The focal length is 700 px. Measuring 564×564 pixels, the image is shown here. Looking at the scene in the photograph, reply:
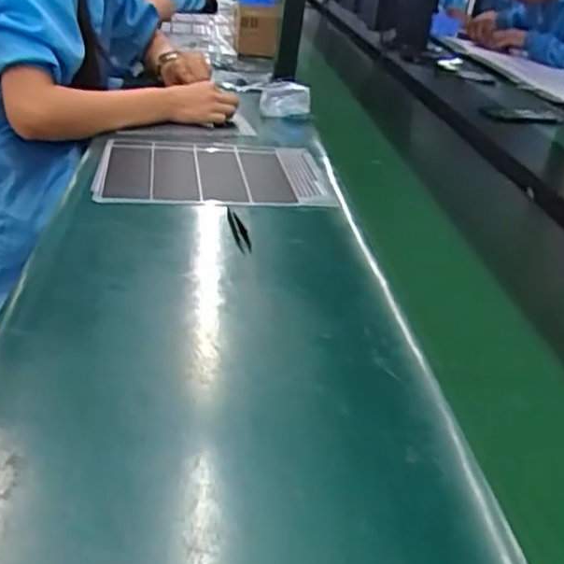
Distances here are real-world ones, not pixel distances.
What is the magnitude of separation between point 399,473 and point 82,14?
3.352 feet

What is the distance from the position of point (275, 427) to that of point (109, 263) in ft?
0.962

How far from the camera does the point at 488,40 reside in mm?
2586

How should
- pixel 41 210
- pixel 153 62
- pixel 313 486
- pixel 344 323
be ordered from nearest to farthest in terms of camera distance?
1. pixel 313 486
2. pixel 344 323
3. pixel 41 210
4. pixel 153 62

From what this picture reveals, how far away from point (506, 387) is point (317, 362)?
151 millimetres

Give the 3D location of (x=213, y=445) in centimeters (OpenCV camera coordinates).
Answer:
(-4.9, 11.6, 48.8)

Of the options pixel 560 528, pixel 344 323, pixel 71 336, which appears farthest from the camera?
pixel 344 323

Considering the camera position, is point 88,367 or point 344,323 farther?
point 344,323

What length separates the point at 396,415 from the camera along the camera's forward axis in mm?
519

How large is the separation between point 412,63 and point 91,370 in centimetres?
178.2

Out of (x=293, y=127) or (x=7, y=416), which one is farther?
(x=293, y=127)

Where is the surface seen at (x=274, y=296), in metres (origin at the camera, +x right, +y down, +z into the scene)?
(-0.008, 0.015, 0.687)

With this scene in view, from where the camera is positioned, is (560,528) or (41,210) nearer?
(560,528)

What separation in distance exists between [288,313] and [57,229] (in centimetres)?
29.9

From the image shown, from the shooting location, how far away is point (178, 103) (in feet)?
3.814

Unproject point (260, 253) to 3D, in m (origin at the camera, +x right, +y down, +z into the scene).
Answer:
(-0.024, -0.030, 0.766)

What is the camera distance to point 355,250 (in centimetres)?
77.1

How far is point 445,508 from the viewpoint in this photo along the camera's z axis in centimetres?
43.2

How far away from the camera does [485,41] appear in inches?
100.21

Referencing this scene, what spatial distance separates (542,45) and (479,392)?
2.308m

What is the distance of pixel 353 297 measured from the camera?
679 mm

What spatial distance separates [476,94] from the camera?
1.957m

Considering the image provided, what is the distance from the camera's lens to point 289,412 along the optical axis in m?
0.521
